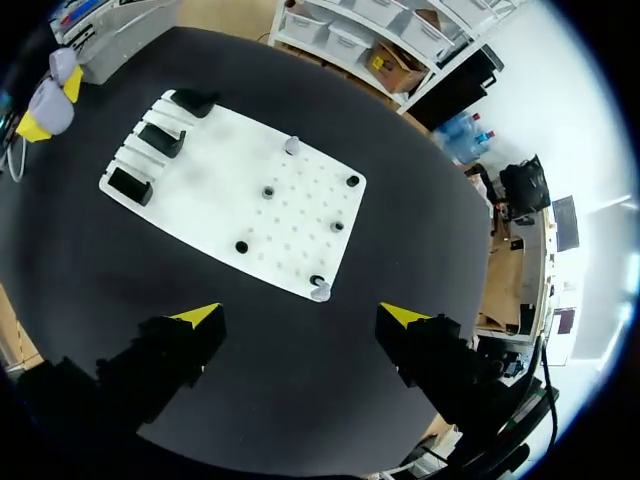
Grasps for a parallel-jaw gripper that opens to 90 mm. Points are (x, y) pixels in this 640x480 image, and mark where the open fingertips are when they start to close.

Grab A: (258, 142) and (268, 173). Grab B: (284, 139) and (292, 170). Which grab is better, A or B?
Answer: B

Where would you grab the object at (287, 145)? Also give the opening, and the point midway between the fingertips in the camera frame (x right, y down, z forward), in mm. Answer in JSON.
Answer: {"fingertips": [[271, 148], [303, 162]], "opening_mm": 38, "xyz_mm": [-21, -84, 216]}

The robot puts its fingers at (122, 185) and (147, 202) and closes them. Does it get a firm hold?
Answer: No

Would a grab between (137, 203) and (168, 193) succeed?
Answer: Yes

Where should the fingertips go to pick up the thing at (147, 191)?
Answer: [[134, 206], [172, 193]]

